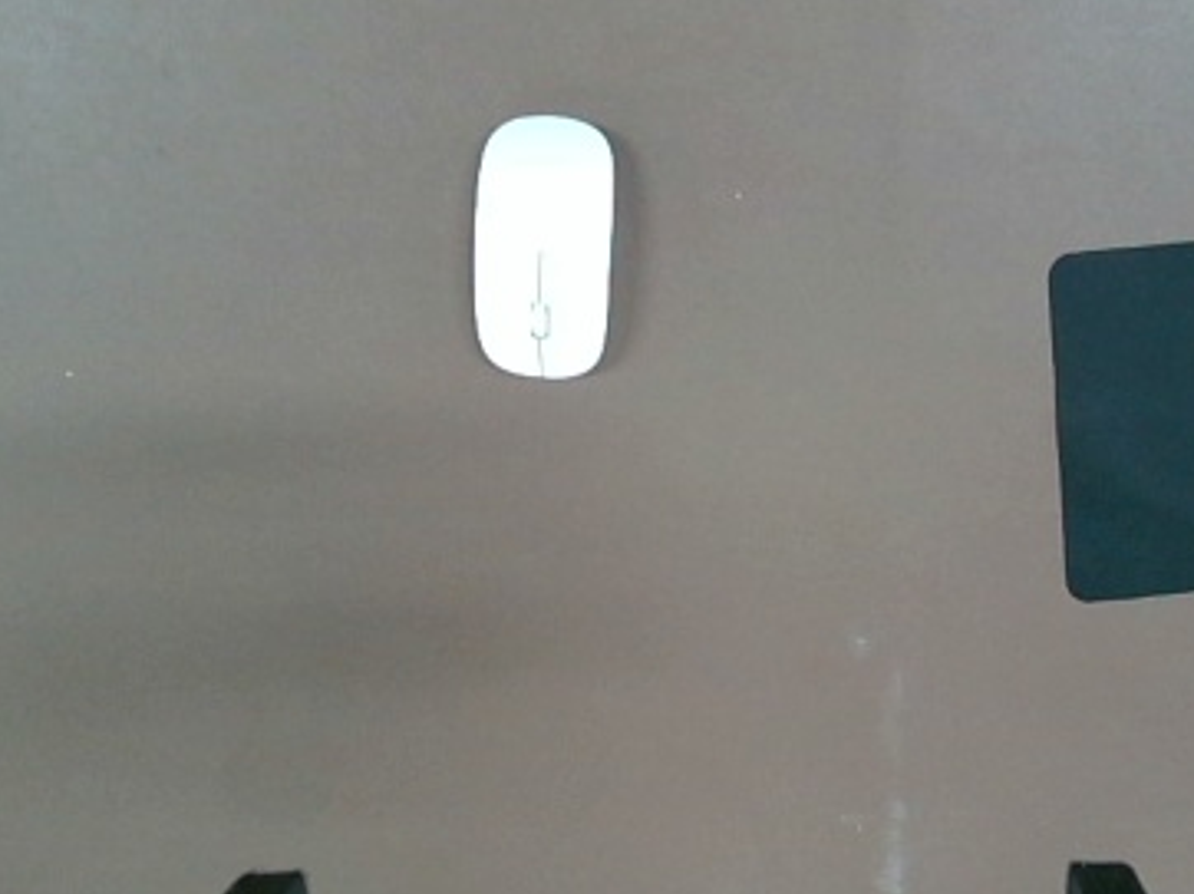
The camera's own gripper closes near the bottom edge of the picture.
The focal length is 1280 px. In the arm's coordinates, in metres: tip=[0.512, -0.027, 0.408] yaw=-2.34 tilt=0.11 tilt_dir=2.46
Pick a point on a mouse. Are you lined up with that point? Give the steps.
Mouse: pixel (542, 209)
Where the gripper would land: (743, 366)
Offset right in the image ≈ -0.084 m
Offset up in the image ≈ 0.072 m
Image right, in the arm's axes = (cos(yaw), sin(yaw)) = (cos(-2.34), sin(-2.34)) = (-0.696, -0.718)
Image up, in the arm's axes = (-sin(yaw), cos(yaw)) = (0.718, -0.696)
Move = offset right × image right + offset up × image up = -0.084 × (-0.696, -0.718) + 0.072 × (0.718, -0.696) = (0.110, 0.010) m
New position = tip + move = (0.512, -0.027) + (0.110, 0.010) = (0.622, -0.017) m
Distance to move = √(0.110² + 0.010²) = 0.110 m
Lined up (within 0.02 m)? 0.110 ≥ 0.02, so no
